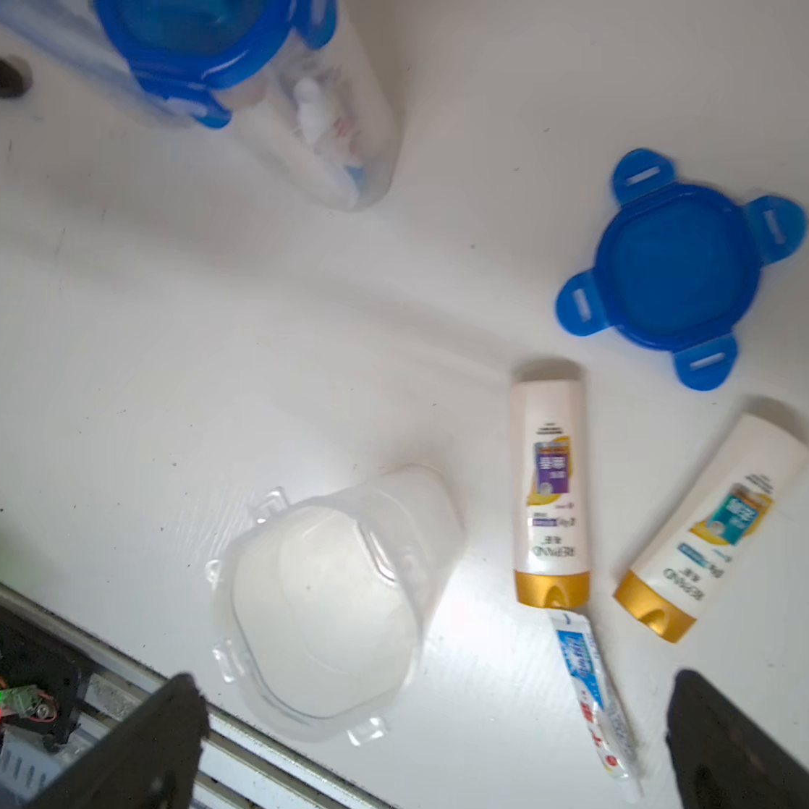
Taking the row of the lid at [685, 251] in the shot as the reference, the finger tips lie below it.
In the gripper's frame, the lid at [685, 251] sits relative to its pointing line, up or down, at 4.7 cm up.
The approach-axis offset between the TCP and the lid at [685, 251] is 22.1 cm.
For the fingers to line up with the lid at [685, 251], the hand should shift 14.0 cm right.
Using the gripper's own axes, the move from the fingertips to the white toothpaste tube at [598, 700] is 9.7 cm right, 17.1 cm down and 12.3 cm forward.
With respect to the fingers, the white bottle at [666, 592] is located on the right.
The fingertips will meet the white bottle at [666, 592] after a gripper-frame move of 12.6 cm right, 10.5 cm down and 13.6 cm forward.
